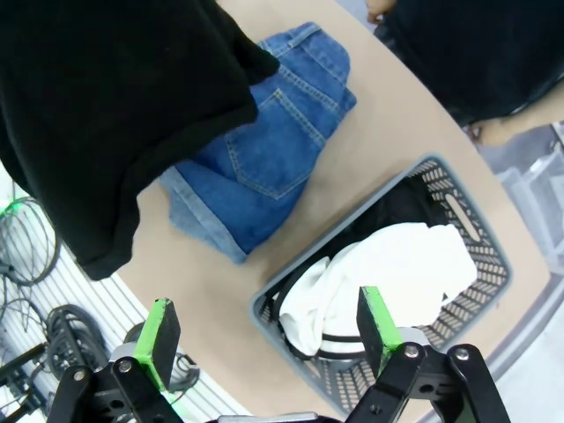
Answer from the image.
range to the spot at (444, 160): 13.9 inches.
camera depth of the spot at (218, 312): 19.1 inches.
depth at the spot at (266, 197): 17.7 inches.
